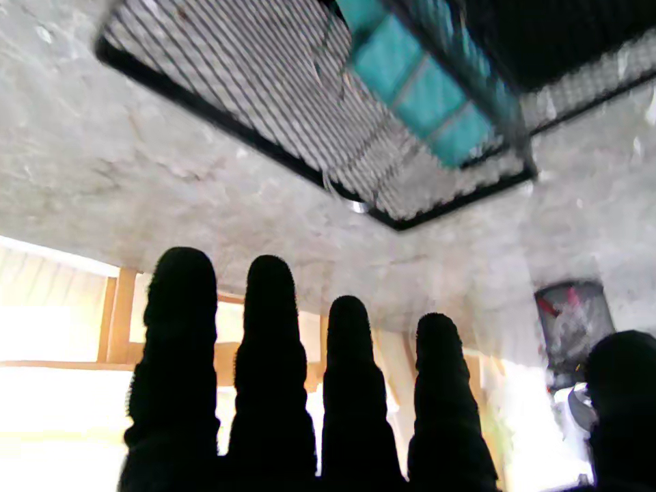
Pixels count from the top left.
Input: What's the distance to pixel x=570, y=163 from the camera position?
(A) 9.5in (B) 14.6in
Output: (A) 9.5in
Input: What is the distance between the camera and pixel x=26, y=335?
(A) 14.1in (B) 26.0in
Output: (A) 14.1in
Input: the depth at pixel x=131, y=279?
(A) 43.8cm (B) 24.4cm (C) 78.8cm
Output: (A) 43.8cm
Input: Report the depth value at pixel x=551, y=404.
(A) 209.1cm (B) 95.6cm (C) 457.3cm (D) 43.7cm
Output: (B) 95.6cm
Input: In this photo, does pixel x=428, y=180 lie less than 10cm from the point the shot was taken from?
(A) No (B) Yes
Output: (A) No
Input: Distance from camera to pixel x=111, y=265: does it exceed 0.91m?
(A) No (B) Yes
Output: (A) No
